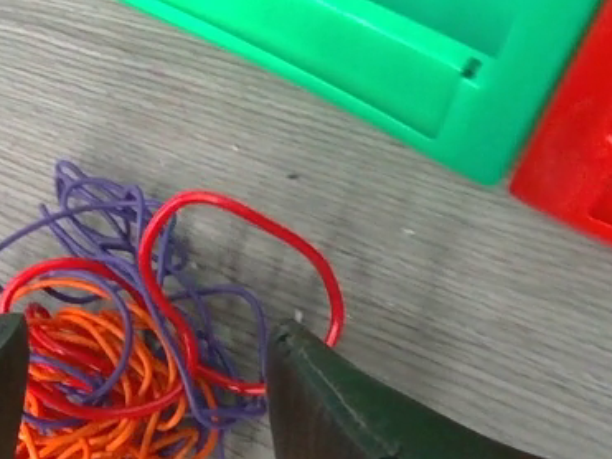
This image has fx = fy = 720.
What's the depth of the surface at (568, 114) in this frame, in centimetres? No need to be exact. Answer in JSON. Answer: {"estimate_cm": 14}
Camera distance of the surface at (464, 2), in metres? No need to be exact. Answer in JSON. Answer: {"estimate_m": 0.19}
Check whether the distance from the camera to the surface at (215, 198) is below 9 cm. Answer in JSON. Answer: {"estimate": false}
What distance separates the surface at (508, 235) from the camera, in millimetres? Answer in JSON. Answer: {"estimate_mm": 187}
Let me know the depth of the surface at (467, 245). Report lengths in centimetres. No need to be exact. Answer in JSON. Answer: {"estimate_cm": 19}
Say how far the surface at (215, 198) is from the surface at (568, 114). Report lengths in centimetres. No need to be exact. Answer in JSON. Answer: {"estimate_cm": 10}
